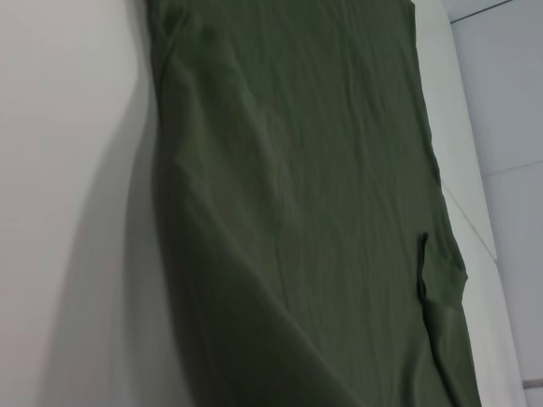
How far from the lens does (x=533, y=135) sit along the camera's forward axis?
1.09m

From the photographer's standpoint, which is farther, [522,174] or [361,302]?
[522,174]

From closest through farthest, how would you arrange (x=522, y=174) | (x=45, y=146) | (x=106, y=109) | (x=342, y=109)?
1. (x=45, y=146)
2. (x=106, y=109)
3. (x=342, y=109)
4. (x=522, y=174)

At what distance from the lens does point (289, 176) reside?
32.0cm

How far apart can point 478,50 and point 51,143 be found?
3.949ft

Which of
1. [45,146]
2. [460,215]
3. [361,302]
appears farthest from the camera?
[460,215]

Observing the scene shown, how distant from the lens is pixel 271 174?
0.934ft

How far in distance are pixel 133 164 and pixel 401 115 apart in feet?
1.47

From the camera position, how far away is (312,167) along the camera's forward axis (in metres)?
0.36

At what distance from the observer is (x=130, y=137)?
0.21m

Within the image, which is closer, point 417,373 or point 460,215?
point 417,373

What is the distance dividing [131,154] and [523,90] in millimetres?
1098

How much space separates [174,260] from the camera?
217mm

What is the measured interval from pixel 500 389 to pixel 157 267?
66.0 cm

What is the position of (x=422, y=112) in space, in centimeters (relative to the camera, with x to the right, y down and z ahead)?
(18.4, -11.1, 69.7)

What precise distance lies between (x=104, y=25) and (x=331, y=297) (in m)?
0.20

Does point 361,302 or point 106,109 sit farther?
point 361,302

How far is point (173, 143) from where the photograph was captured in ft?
0.72

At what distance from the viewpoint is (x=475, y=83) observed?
3.938 ft

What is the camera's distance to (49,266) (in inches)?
6.58

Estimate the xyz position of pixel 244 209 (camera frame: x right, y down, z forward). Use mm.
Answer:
(-12, 3, 265)

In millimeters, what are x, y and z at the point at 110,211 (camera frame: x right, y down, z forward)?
(-55, 3, 194)

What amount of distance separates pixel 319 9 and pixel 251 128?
0.719 feet
